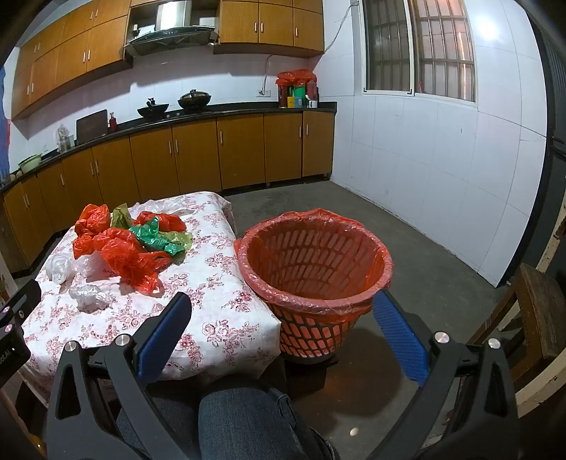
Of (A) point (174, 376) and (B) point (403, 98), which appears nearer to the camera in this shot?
(A) point (174, 376)

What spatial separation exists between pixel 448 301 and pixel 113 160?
249.2cm

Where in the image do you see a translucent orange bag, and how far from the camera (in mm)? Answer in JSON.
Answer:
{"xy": [315, 255], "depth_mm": 544}

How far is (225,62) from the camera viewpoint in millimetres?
1765

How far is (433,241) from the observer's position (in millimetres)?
1282

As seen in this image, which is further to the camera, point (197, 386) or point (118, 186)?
point (118, 186)

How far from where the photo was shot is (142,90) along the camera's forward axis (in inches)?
60.59

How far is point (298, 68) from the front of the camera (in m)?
2.074

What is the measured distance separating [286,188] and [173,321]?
2.080 m

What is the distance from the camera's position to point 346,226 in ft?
1.577

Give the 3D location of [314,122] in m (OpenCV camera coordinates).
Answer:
(0.311, -1.050, 1.926)

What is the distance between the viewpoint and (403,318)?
0.076m

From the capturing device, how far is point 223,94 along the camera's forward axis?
1.939 metres

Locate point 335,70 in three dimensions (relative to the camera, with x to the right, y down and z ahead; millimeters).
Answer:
(532, -1619, 1734)

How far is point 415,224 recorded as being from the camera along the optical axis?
1431 millimetres

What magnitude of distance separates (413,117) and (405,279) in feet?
3.670

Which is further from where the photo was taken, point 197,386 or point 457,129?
point 457,129

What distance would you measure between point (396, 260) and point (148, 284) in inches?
47.90
